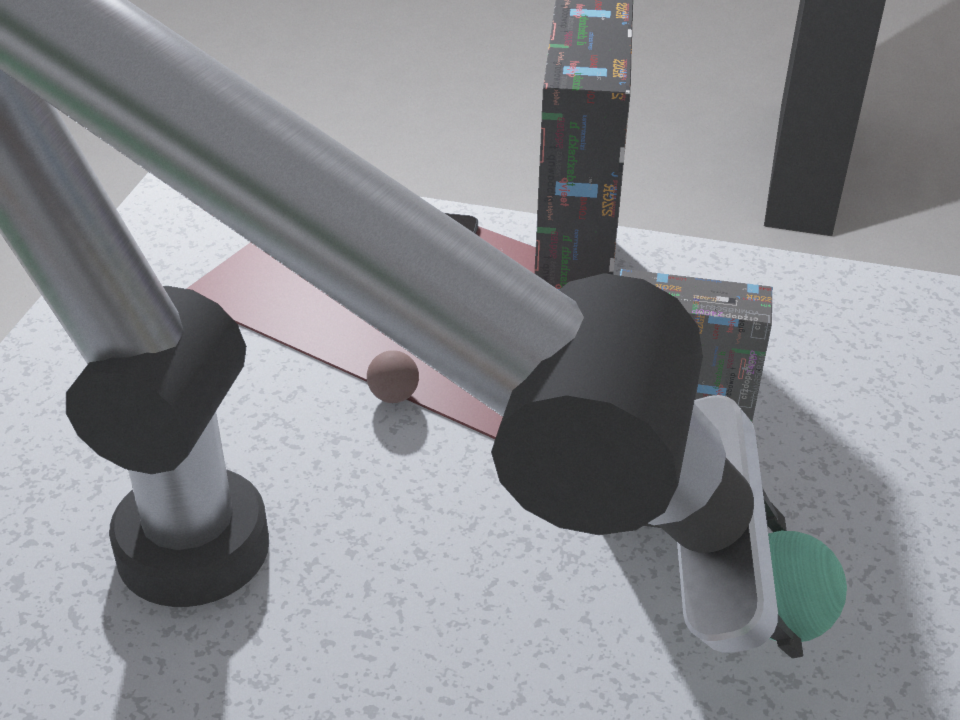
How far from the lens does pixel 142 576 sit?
2.597 ft

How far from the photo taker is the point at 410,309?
20.67 inches

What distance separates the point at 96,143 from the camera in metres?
2.661

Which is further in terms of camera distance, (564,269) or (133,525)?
(564,269)

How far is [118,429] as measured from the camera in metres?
0.720

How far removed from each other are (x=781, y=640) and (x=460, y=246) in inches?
12.05

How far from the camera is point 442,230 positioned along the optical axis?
532 millimetres

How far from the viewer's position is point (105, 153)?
8.630 ft

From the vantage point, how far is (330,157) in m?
0.538

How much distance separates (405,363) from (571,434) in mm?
447

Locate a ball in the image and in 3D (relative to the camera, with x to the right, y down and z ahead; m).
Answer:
[392,376], at (-0.065, 0.012, 0.930)

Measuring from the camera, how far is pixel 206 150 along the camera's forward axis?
535mm

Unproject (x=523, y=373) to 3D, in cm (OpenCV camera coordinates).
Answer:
(1.8, 0.6, 51.7)

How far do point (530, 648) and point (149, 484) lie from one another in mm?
256

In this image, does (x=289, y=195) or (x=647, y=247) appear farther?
(x=647, y=247)

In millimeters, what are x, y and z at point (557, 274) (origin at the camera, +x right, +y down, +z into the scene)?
(59, -65, 958)

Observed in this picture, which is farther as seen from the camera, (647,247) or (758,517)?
(647,247)

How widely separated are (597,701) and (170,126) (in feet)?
1.402
